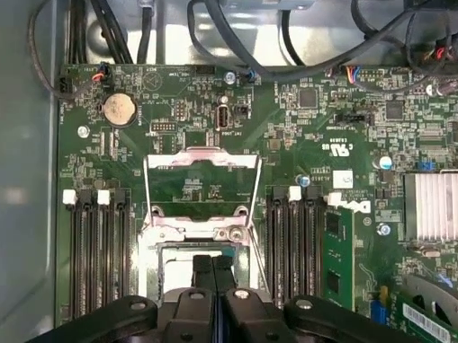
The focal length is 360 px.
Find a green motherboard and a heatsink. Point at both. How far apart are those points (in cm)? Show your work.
Green motherboard: pixel (284, 179), depth: about 23.1 cm
Heatsink: pixel (442, 201), depth: about 22.3 cm
Gap across the image: about 9.9 cm
Depth gap = 23.1 - 22.3 = 0.8 cm
Total distance = sqrt(gap across the image^2 + depth gap^2) = sqrt(9.9^2 + 0.8^2) = 9.9 cm
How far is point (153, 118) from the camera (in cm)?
23.1
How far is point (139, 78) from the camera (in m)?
0.233
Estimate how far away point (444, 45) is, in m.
0.229
